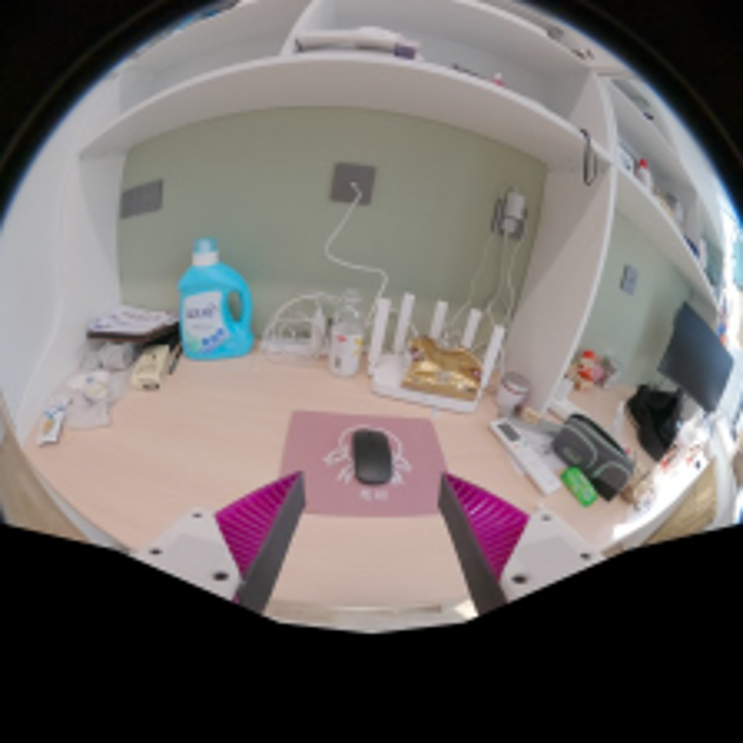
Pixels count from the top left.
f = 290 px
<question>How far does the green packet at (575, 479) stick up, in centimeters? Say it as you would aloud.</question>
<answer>three centimetres</answer>
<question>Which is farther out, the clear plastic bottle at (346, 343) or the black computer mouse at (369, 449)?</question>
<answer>the clear plastic bottle</answer>
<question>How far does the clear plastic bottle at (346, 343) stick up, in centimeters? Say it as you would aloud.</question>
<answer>seventeen centimetres</answer>
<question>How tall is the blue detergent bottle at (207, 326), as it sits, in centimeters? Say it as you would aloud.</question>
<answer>twenty-six centimetres</answer>
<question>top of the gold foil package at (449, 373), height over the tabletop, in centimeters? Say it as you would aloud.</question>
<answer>eleven centimetres</answer>
